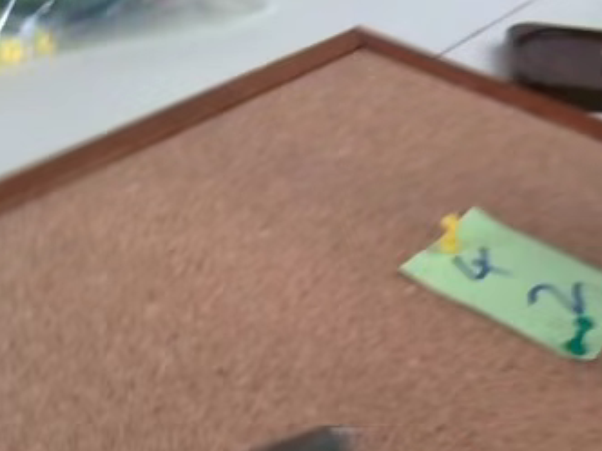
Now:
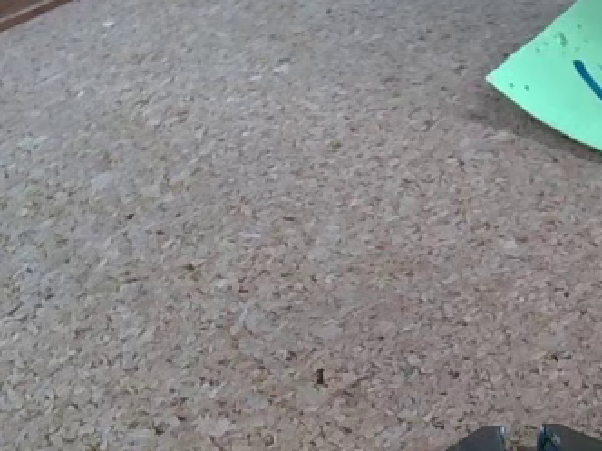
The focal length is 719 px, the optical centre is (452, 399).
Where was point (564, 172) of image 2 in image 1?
[447, 317]
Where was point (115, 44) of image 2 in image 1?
[142, 205]
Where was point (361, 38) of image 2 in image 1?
[316, 214]
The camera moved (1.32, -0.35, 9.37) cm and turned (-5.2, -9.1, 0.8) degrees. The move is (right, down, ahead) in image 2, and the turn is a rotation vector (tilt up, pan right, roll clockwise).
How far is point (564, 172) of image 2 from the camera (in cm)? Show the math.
Match in image 1: (447, 317)
Lens distortion: small
Corrected for the turn = (447, 317) rotated by (5.2, 9.1, -0.8) degrees = (561, 248)
Parallax in y = 248 − 172 = 76 px
Pixels from centre = 248 − 399 = -151 px
Depth = (focal length × move down − pixels from centre × move ahead) / parallax = (719 × (-0.35) − (-151) × 9.37) / 76 = (-251.65 − (-1414.87)) / 76 = 1163.22 / 76 = 15.3 cm
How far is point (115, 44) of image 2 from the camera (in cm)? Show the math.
Match in image 1: (142, 205)
Lens distortion: too large to triangulate
Depth ≈ 18.9 cm
